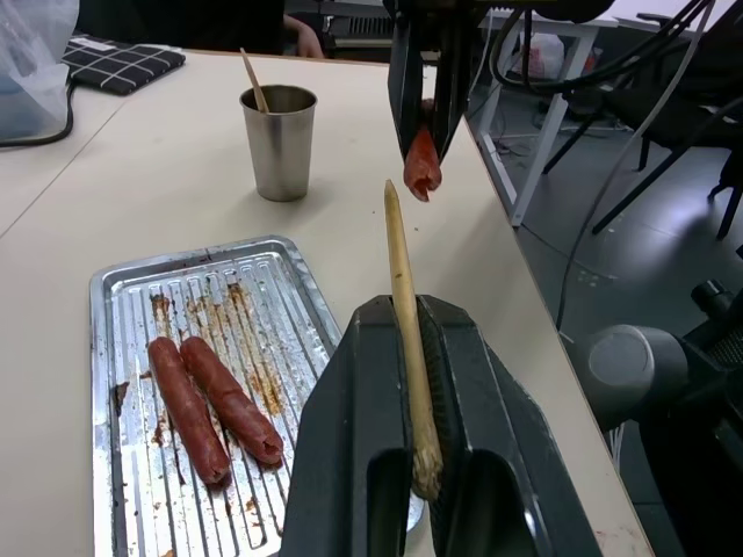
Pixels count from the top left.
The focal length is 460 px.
depth of the cup at (280, 140)
Roughly is fine. Don't use digits.
Fifteen inches.
How far should the jaws open to grab the cup at (280, 140)? Roughly is fine. Don't use digits.
Two inches.
I'd like the real length of the cup at (280, 140), please. Roughly is fine. Don't use digits.
Four inches.
